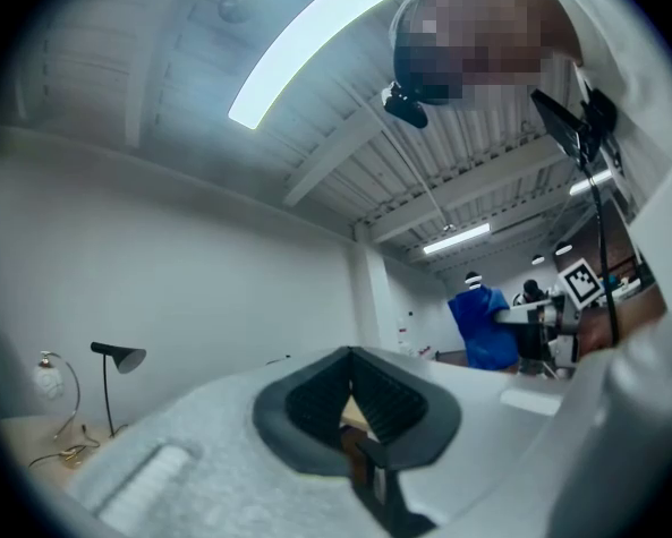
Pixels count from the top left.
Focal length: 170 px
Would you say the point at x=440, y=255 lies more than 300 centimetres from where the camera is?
Yep
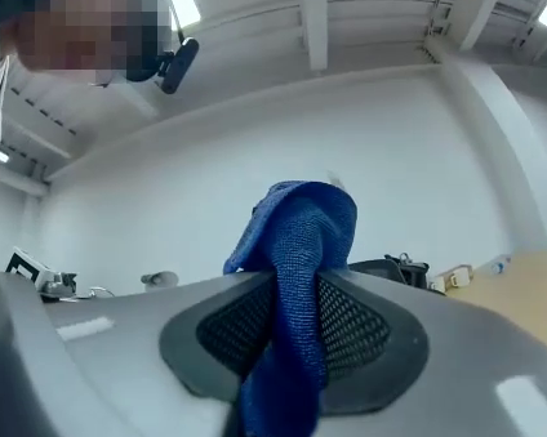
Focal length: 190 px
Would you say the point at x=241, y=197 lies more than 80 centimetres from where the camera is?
Yep
